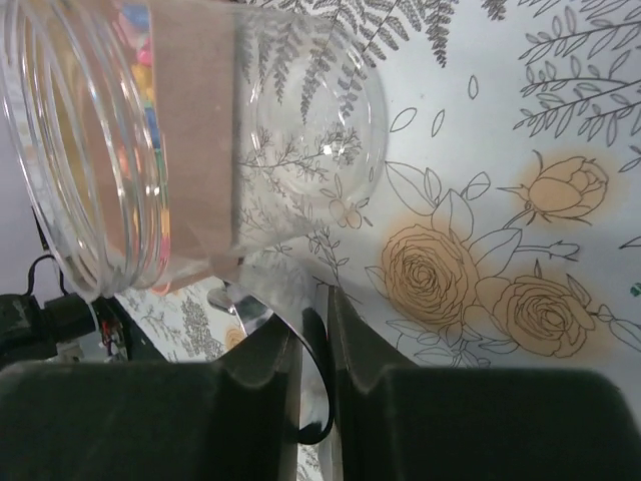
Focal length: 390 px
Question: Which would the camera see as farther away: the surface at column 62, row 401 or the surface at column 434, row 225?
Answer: surface at column 434, row 225

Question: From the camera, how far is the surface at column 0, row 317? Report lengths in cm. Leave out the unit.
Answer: 46.1

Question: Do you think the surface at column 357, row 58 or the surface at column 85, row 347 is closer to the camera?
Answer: surface at column 357, row 58

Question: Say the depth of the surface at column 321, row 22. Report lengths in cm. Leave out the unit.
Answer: 14.9

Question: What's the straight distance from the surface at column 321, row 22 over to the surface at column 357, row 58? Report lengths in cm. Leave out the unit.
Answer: 2.3

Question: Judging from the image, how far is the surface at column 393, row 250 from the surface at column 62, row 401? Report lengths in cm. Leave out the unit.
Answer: 13.2

